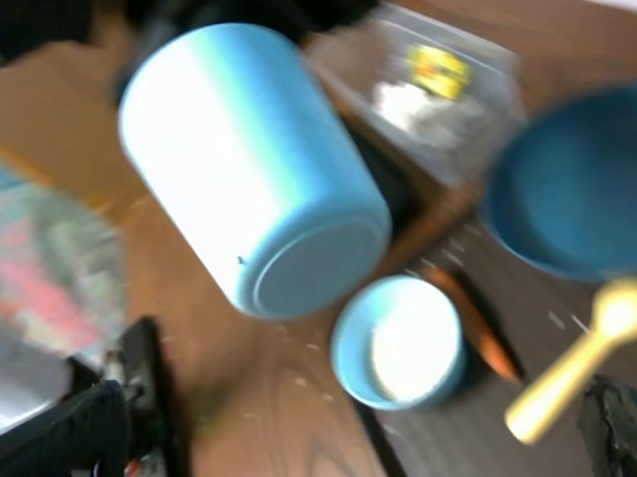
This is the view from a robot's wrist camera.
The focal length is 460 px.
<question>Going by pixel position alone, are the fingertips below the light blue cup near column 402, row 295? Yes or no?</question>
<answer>Yes</answer>
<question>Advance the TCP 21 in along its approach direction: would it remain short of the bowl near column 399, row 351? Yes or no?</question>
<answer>No</answer>
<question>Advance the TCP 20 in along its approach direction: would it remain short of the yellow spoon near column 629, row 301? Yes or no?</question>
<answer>No</answer>
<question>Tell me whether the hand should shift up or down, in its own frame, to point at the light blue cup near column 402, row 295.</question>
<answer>Down</answer>
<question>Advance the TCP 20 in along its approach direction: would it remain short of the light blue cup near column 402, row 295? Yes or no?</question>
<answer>No</answer>
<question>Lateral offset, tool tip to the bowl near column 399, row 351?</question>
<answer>Right: 2 in</answer>
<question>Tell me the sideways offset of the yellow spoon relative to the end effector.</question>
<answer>Right: 9 in</answer>
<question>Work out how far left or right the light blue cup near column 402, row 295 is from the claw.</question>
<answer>Right: 2 in</answer>
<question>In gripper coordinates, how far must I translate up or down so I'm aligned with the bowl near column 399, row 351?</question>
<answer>Down: 8 in</answer>
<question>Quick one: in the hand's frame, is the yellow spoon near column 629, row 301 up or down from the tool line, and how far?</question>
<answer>Down: 4 in</answer>
